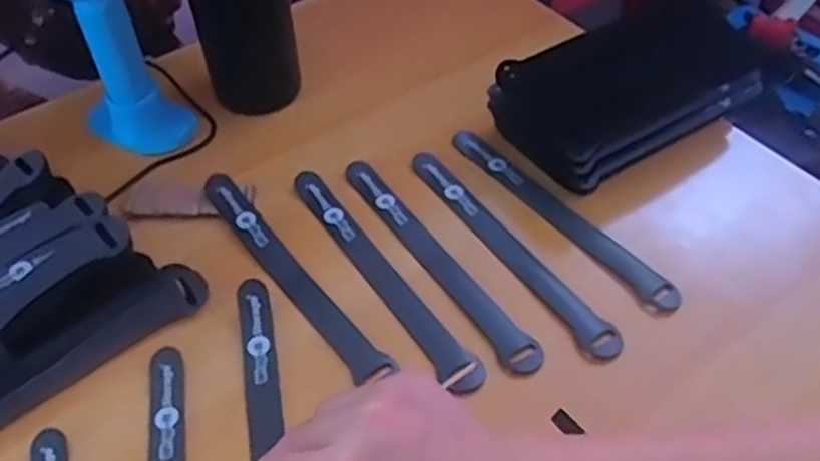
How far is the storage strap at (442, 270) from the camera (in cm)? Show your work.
Opposite edges: (346, 170), (536, 369)
Real size: about 17.4 cm
Size in the image = sqrt((536 - 346)^2 + (369 - 170)^2) = 275 px
Focal length: about 760 px
Depth = focal length * real size / size in the image = 760 * 17.4 / 275 = 48.1 cm
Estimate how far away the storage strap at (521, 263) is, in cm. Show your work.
Opposite edges: (416, 155), (616, 356)
Real size: about 18.3 cm
Size in the image = sqrt((616 - 416)^2 + (356 - 155)^2) = 284 px
Depth = focal length * real size / size in the image = 760 * 18.3 / 284 = 49.0 cm
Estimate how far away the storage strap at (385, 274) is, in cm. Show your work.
Opposite edges: (295, 179), (478, 388)
Real size: about 17.5 cm
Size in the image = sqrt((478 - 295)^2 + (388 - 179)^2) = 278 px
Depth = focal length * real size / size in the image = 760 * 17.5 / 278 = 47.8 cm
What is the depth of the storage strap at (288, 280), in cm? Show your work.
Opposite edges: (205, 184), (376, 373)
Real size: about 16.0 cm
Size in the image = sqrt((376 - 205)^2 + (373 - 184)^2) = 255 px
Depth = focal length * real size / size in the image = 760 * 16.0 / 255 = 47.7 cm
